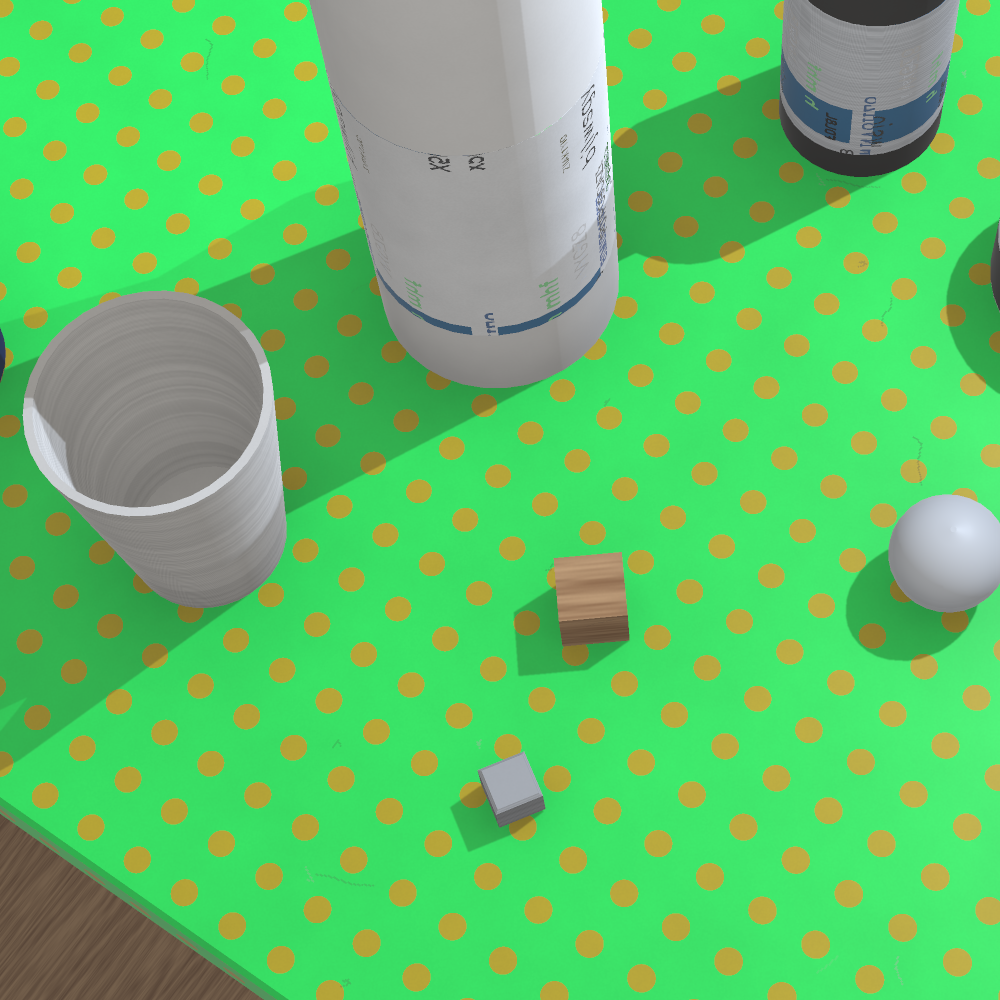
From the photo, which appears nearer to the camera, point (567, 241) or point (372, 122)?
point (372, 122)

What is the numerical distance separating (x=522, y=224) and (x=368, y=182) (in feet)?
0.169

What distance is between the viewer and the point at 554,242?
0.808 metres

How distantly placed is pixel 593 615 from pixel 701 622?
4.4cm

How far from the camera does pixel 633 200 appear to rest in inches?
36.05

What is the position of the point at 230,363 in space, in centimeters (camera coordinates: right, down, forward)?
(-8.9, -4.5, 81.0)

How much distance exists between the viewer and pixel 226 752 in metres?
0.836

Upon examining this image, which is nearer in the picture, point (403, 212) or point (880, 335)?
point (403, 212)

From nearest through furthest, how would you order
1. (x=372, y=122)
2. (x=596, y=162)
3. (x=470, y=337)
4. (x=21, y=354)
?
(x=372, y=122)
(x=596, y=162)
(x=470, y=337)
(x=21, y=354)

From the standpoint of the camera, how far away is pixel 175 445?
0.863 m

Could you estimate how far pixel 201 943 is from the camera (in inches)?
31.90

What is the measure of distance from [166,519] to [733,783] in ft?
0.688

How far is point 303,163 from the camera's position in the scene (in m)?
0.934

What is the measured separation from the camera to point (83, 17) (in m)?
0.970

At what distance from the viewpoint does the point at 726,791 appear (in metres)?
0.817

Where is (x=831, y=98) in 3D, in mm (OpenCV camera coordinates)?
(118, -143, 871)

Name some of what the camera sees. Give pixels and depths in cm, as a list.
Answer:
- cube (591, 599): 82.5 cm
- ball (946, 553): 80.6 cm

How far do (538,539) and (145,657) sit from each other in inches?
5.65
